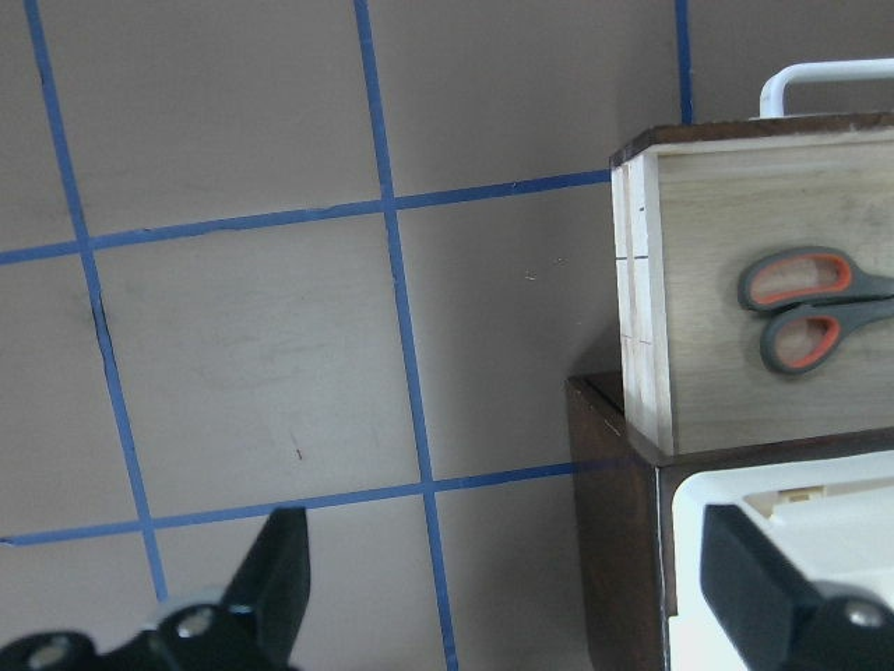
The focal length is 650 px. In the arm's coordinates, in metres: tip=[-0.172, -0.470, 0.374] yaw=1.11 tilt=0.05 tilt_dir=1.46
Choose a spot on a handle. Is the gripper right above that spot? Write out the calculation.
Handle: at (774, 97)
Going straight down, the gripper lands at: (459, 295)
Error right in the image ≈ 0.177 m
Error up in the image ≈ 0.130 m
Image right, in the arm's axes = (cos(yaw), sin(yaw)) = (cos(1.11), sin(1.11)) = (0.445, 0.896)
Image up, in the arm's axes = (-sin(yaw), cos(yaw)) = (-0.896, 0.445)
Move = error right × image right + error up × image up = 0.177 × (0.445, 0.896) + 0.130 × (-0.896, 0.445) = (-0.038, 0.216) m
Target = tip + move = (-0.172, -0.470) + (-0.038, 0.216) = (-0.210, -0.254) m
Length of the move = √((-0.038)² + 0.216²) = 0.219 m
Lined up (within 0.02 m)? 0.219 ≥ 0.02, so no
